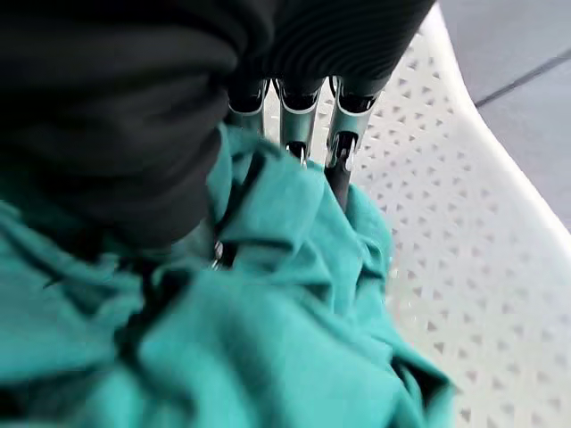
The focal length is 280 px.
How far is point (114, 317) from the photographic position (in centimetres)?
7.2

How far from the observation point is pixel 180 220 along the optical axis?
0.251ft

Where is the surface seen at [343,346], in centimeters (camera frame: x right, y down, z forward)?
(2.2, 3.7, 8.7)

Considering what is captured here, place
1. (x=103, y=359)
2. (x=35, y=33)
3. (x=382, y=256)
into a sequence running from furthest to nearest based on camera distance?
(x=382, y=256) → (x=103, y=359) → (x=35, y=33)

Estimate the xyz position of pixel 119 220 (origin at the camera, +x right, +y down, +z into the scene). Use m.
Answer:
(-0.037, -0.002, 0.068)

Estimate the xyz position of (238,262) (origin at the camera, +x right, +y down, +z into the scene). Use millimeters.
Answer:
(-10, 11, 87)

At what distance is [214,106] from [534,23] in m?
0.596

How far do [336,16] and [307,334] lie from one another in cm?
8.2

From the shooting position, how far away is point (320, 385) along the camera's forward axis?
0.077 m

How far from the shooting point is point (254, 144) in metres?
0.097

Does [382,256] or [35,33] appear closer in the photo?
[35,33]

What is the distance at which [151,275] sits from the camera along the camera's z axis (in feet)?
0.255

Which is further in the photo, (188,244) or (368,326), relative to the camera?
(368,326)

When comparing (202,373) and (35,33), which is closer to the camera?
(35,33)

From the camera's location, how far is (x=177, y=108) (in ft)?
0.201

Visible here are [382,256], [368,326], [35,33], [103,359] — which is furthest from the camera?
[382,256]

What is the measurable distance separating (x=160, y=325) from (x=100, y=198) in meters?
0.034

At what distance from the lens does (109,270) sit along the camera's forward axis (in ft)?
0.241

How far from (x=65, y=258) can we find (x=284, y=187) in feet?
0.204

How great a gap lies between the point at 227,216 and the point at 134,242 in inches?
1.06

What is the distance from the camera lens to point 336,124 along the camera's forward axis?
115 millimetres

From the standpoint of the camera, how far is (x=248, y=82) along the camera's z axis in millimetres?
92

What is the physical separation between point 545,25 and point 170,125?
0.607 metres
